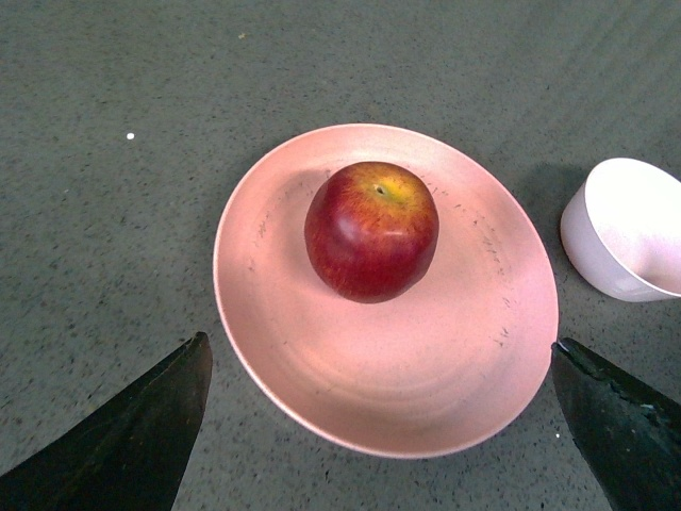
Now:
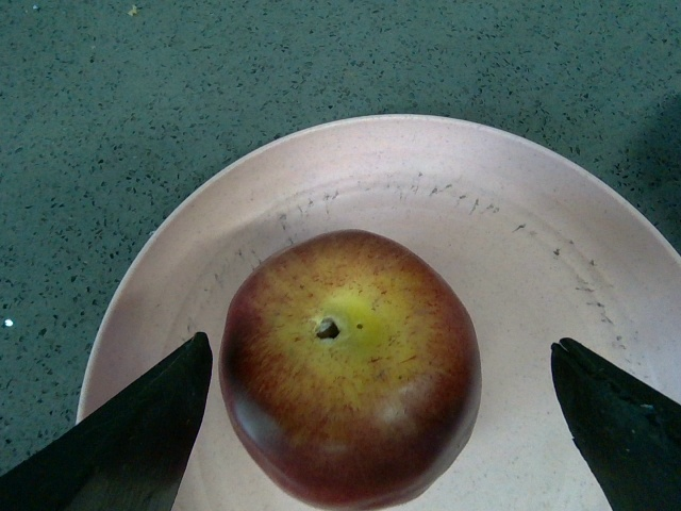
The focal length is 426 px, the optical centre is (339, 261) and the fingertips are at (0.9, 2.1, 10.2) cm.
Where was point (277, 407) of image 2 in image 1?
[358, 211]
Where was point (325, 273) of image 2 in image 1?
[379, 170]
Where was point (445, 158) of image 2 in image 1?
[423, 159]
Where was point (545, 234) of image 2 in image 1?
[470, 211]
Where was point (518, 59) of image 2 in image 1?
[467, 123]
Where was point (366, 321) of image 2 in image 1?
[397, 190]
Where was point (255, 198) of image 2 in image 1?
[316, 155]
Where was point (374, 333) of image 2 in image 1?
[400, 195]
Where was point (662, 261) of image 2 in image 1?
[525, 228]
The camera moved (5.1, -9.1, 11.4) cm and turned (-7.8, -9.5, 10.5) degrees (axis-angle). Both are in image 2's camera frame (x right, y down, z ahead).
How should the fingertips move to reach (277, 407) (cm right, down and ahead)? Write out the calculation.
In image 1: (358, 211)
Lens distortion: small
With the camera's turn undone = (358, 211) rotated by (7.8, 9.5, -10.5) degrees = (416, 140)
Shift in y = 140 − 407 = -267 px
Pixels from centre = 140 − 261 = -121 px
Depth = (focal length × move down − pixels from centre × move ahead) ÷ shift = (426 × (-9.1) − (-121) × 11.4) ÷ (-267) = (-3876.6 − (-1379.4)) ÷ (-267) = -2497.2 ÷ (-267) = 9.4 cm
Right of the camera = (x − centre x) × depth ÷ focal length = (277 − 339) × 9.4 ÷ 426 = -1.4 cm
Down from the camera = (y − centre y) × depth ÷ focal length = (407 − 261) × 9.4 ÷ 426 = 3.2 cm
Offset = (right, down, depth) − fingertips = (-1.4, 3.2, 9.4) − (0.9, 2.1, 10.2) = (-2.3, 1.1, -0.8) cm
Would the fingertips close on that exact spot? maybe
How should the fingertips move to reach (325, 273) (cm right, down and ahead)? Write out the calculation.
In image 1: (379, 170)
Lens distortion: small
With the camera's turn undone = (379, 170) rotated by (7.8, 9.5, -10.5) degrees = (431, 91)
Shift in y = 91 − 273 = -182 px
Pixels from centre = 91 − 261 = -170 px
Depth = (focal length × move down − pixels from centre × move ahead) ÷ shift = (426 × (-9.1) − (-170) × 11.4) ÷ (-182) = (-3876.6 − (-1938)) ÷ (-182) = -1938.6 ÷ (-182) = 10.7 cm
Right of the camera = (x − centre x) × depth ÷ focal length = (325 − 339) × 10.7 ÷ 426 = -0.4 cm
Down from the camera = (y − centre y) × depth ÷ focal length = (273 − 261) × 10.7 ÷ 426 = 0.3 cm
Offset = (right, down, depth) − fingertips = (-0.4, 0.3, 10.7) − (0.9, 2.1, 10.2) = (-1.3, -1.8, 0.5) cm
Would the fingertips close on that exact spot? maybe
